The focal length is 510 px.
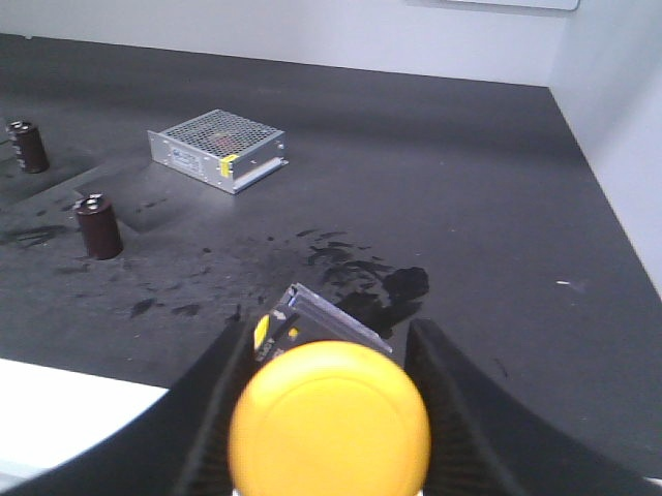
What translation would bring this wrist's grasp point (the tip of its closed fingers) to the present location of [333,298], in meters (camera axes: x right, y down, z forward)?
(0.002, 0.025, 0.308)

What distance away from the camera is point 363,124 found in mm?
732

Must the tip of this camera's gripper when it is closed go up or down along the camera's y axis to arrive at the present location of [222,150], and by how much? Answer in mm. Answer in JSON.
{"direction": "up", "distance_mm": 119}

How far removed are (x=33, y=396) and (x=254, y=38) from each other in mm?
775

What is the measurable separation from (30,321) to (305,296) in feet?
1.06

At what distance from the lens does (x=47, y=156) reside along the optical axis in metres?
0.61

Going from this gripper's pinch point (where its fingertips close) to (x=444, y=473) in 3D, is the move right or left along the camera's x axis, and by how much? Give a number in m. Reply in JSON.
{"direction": "right", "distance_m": 0.020}

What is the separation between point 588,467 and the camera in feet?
0.21

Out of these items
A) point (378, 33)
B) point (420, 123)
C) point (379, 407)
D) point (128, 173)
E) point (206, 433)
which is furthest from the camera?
point (378, 33)

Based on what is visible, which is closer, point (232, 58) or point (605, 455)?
point (605, 455)

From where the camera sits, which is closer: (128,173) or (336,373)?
(336,373)

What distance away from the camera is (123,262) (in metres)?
0.45

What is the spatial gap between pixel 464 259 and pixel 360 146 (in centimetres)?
25.3

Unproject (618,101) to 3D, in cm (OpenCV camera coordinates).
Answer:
(33.1, -15.1, 59.8)

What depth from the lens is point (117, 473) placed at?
6.3 cm

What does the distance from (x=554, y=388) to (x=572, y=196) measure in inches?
11.49

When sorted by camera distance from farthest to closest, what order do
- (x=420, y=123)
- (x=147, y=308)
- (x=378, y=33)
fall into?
1. (x=378, y=33)
2. (x=420, y=123)
3. (x=147, y=308)

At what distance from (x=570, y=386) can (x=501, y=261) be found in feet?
0.46

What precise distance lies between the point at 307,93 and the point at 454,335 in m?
0.54

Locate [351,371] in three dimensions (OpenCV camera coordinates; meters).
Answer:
(0.004, 0.026, 0.096)

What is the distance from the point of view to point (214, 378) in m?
0.09

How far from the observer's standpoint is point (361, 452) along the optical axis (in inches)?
3.82

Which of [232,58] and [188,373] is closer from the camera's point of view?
[188,373]

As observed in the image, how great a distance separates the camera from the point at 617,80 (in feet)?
2.00

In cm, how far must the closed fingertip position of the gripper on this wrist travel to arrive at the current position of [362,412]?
2.5

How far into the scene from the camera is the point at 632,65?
570 mm

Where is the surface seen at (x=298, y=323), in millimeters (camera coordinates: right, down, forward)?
(-10, 27, 152)
